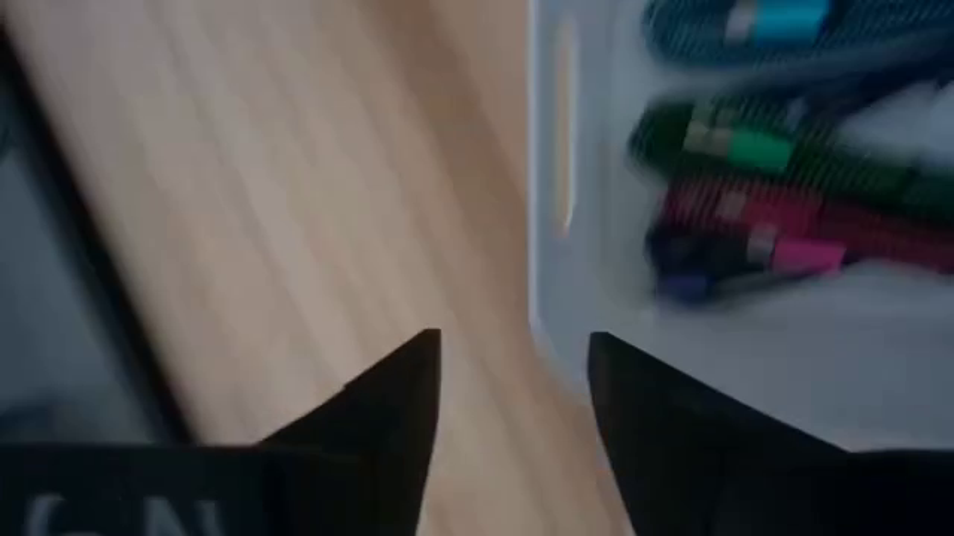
[INFO] the magenta at 799,244 left or right of hand: right
[INFO] fingertip approach offset of the magenta at 799,244: 1.9 inches
[INFO] the magenta at 799,244 vertical offset from gripper line, tool frame: up by 0.5 inches
